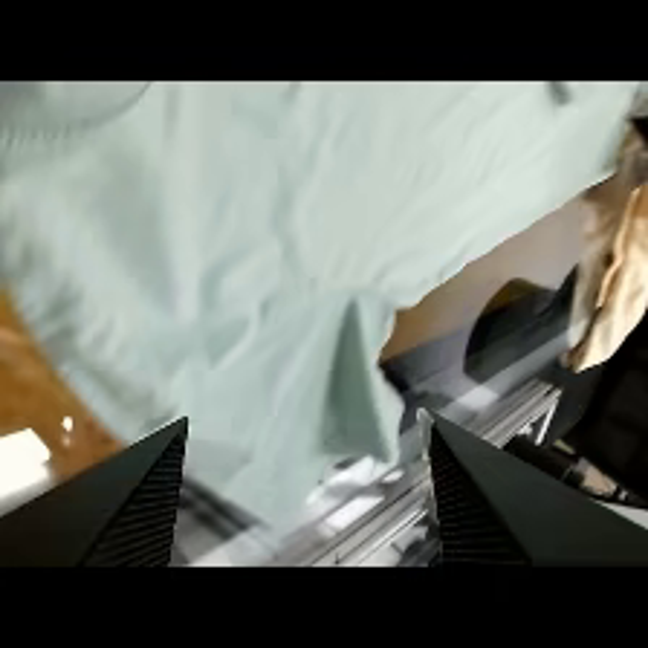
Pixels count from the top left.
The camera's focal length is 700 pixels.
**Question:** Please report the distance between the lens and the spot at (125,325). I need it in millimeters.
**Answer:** Looks like 308 mm.

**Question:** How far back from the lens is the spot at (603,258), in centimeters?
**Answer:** Around 89 cm.

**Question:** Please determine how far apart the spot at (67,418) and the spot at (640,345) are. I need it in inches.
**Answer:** Straight line: 65 in.

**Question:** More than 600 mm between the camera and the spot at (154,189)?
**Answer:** No

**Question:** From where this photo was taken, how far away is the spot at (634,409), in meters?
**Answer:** Roughly 1.69 m from the viewpoint.

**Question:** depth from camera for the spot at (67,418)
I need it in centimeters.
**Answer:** About 30 cm.

